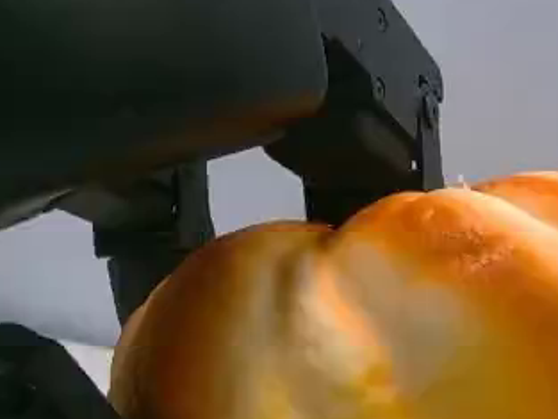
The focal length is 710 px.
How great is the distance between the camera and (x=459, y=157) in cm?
38.0

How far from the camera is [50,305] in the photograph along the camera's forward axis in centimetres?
47.6

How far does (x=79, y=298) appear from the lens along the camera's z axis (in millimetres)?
469

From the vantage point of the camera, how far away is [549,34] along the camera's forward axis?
358mm

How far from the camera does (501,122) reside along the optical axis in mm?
371

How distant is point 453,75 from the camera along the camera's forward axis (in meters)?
0.374
